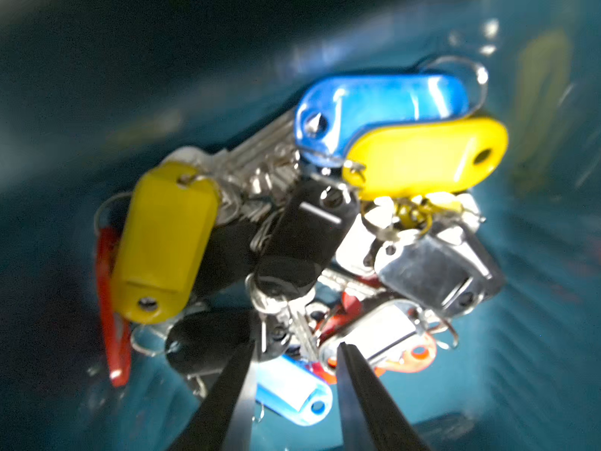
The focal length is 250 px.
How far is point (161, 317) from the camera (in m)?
0.077
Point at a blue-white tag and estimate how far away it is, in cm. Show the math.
Pixel: (296, 394)
Edges: (279, 414), (306, 367)
Size in the image = √((306 − 279)² + (414 − 367)²) = 54 px
Physical size ≈ 2.3 cm
Distance = focal length × physical size / size in the image = 250 × 2.3 / 54 = 10.6 cm
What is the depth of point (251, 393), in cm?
8.7
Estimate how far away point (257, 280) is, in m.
0.081
